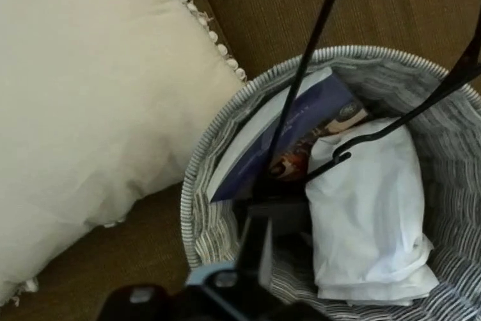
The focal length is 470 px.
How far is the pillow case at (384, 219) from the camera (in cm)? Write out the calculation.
Physical size: about 12.1 cm
Endpoints: (312, 231), (424, 213)
Size in the image = sqrt((424 - 312)^2 + (231 - 213)^2) = 113 px
Depth = focal length * physical size / size in the image = 470 * 12.1 / 113 = 50.3 cm
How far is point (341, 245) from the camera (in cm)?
48.6
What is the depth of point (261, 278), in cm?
12.7
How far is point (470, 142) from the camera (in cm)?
42.3
